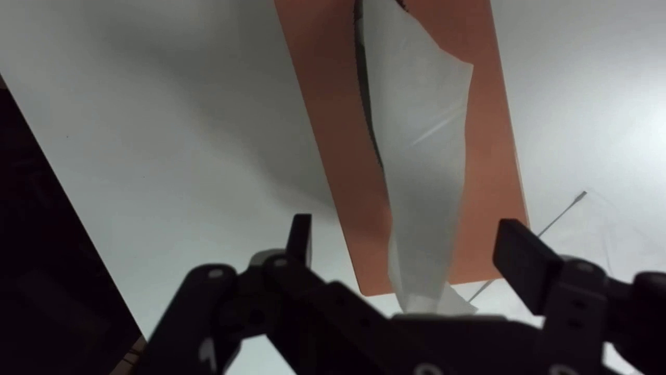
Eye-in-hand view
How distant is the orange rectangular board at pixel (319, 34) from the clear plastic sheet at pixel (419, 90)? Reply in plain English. That's roughly 7.8 cm.
